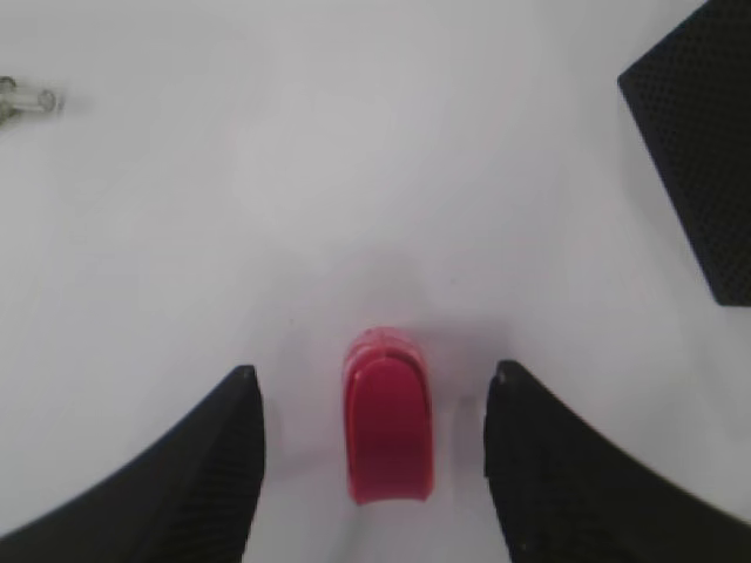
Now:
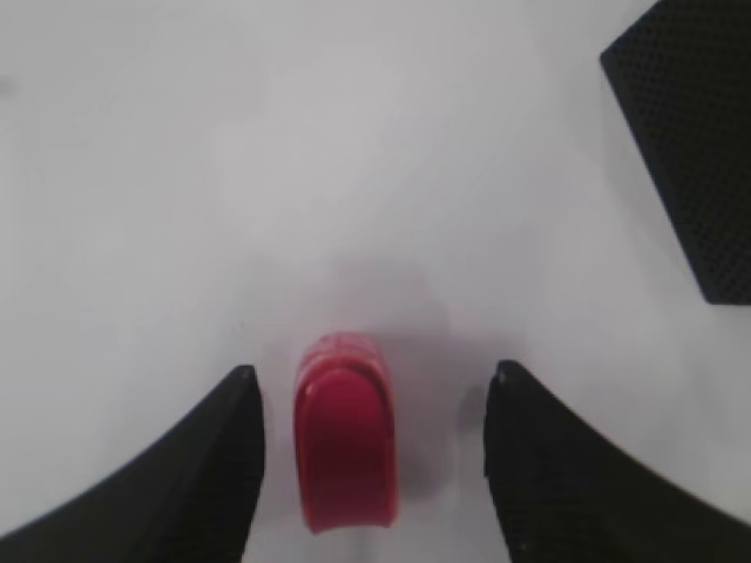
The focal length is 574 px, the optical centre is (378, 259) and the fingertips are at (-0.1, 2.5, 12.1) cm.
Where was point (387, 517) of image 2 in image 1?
[425, 491]
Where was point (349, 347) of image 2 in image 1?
[391, 339]
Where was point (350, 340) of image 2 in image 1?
[391, 333]
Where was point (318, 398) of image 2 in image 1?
[365, 382]
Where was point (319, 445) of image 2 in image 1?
[366, 423]
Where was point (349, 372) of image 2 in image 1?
[393, 360]
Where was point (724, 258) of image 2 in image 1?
[733, 264]
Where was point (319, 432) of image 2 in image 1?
[366, 413]
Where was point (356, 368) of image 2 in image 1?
[399, 357]
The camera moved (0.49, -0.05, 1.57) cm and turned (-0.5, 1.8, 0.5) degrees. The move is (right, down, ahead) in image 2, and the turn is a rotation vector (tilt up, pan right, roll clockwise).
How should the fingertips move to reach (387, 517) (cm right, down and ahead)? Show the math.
Match in image 1: (425, 491)
Lens distortion: small
Without the rotation = (425, 491) rotated by (0.5, -1.8, -0.5) degrees = (409, 484)
Shift in y = 484 - 517 = -33 px
Pixels from centre = 484 - 259 = 225 px
Depth = (focal length * move down - pixels from centre * move ahead) / shift = (574 * (-0.05) - 225 * 1.57) / (-33) = (-28.7 - 353.25) / (-33) = -381.95 / (-33) = 11.6 cm
Right of the camera = (x - centre x) * depth / focal length = (387 - 378) * 11.6 / 574 = 0.2 cm
Down from the camera = (y - centre y) * depth / focal length = (517 - 259) * 11.6 / 574 = 5.2 cm
From the fingertips = (right, down, depth) - fingertips = (0.2, 5.2, 11.6) - (-0.1, 2.5, 12.1) = (0.3, 2.7, -0.5) cm
Between the fingers? no
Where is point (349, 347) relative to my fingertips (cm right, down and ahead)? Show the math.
Match in image 1: (391, 339)
Lens distortion: small
Without the rotation = (391, 339) rotated by (0.5, -1.8, -0.5) degrees = (374, 334)
Shift in x = 374 - 349 = 25 px
Pixels from centre = 374 - 378 = -4 px
Depth = (focal length * move right - pixels from centre * move ahead) / shift = (574 * 0.49 - (-4) * 1.57) / 25 = (281.26 - (-6.28)) / 25 = 287.54 / 25 = 11.5 cm
Right of the camera = (x - centre x) * depth / focal length = (349 - 378) * 11.5 / 574 = -0.6 cm
Down from the camera = (y - centre y) * depth / focal length = (347 - 259) * 11.5 / 574 = 1.8 cm
From the fingertips = (right, down, depth) - fingertips = (-0.6, 1.8, 11.5) - (-0.1, 2.5, 12.1) = (-0.5, -0.7, -0.6) cm
Between the fingers? yes
